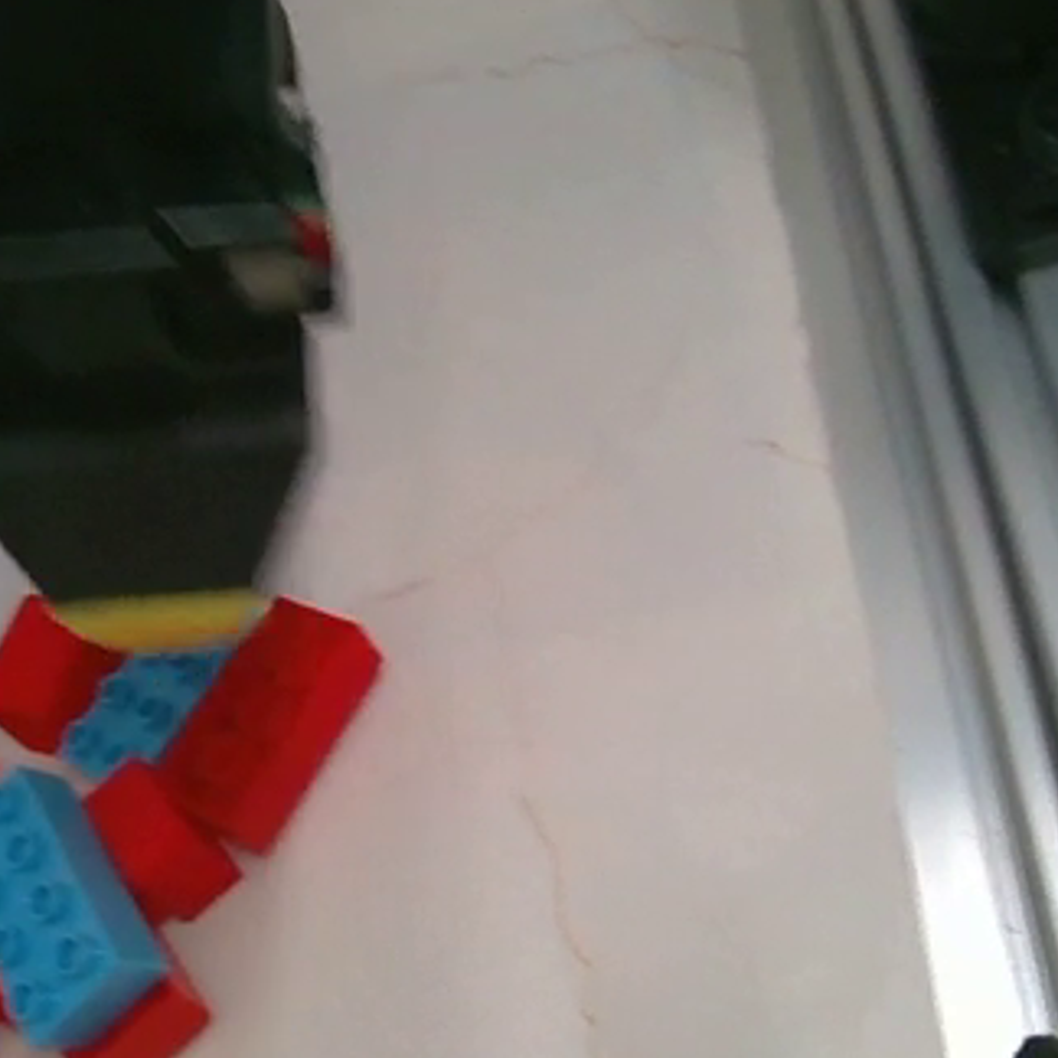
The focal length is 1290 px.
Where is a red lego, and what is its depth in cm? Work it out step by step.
Position in the image: (288, 690)
Edges: (202, 824), (333, 617)
Apparent span = √((333 − 202)² + (824 − 617)²) = 245 px
Physical span ≈ 6.5 cm
Depth = focal length × physical span ÷ apparent span = 1290 × 6.5 ÷ 245 = 34.2 cm
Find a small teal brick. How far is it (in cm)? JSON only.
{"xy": [70, 945], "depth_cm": 29.5}
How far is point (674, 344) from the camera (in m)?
0.381
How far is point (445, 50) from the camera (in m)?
0.517
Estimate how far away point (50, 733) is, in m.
0.367
